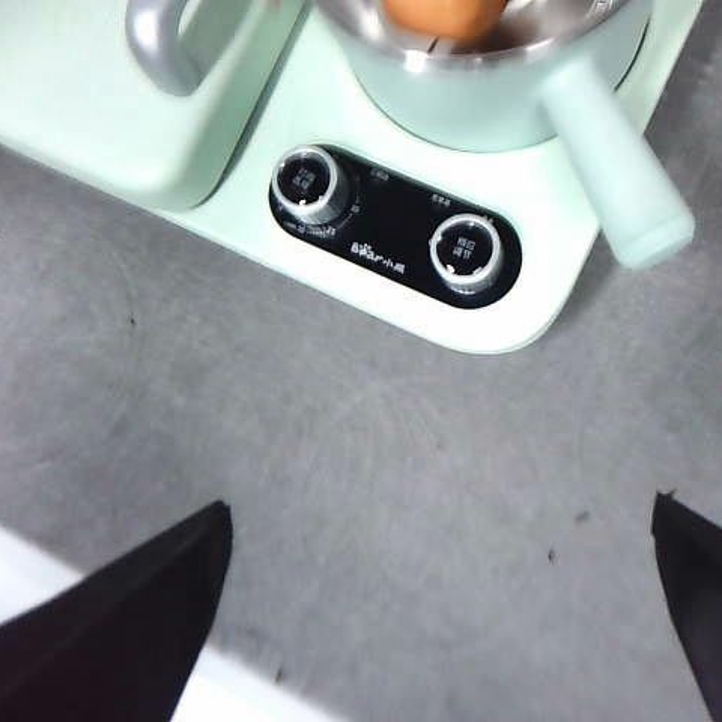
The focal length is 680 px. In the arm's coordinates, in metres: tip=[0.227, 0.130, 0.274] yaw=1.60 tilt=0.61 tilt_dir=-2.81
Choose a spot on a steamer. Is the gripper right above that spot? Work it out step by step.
Steamer: at (488, 91)
Spot straight below the gripper: (529, 508)
Error right in the image ~ -0.007 m
Error up in the image ~ 0.163 m
Image right, in the arm's axes = (cos(yaw), sin(yaw)) = (cos(1.60), sin(1.60)) = (-0.029, 1.000)
Image up, in the arm's axes = (-sin(yaw), cos(yaw)) = (-1.000, -0.029)
Move = error right * image right + error up * image up = -0.007 * (-0.029, 1.000) + 0.163 * (-1.000, -0.029) = (-0.163, -0.012) m
Goal = tip + move = (0.227, 0.130) + (-0.163, -0.012) = (0.064, 0.118) m
Length of the move = sqrt((-0.163)**2 + (-0.012)**2) = 0.163 m
Lined up (within 0.02 m)? 0.163 >= 0.02, so no
